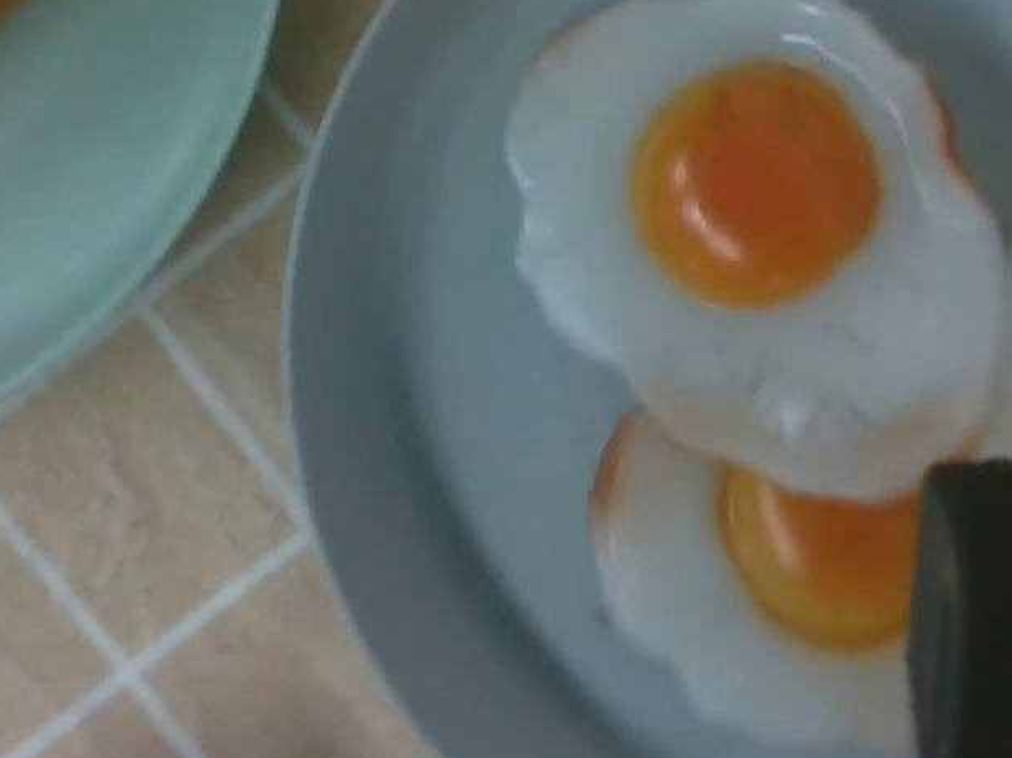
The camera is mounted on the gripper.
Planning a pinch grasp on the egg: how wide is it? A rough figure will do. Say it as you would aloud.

nine centimetres

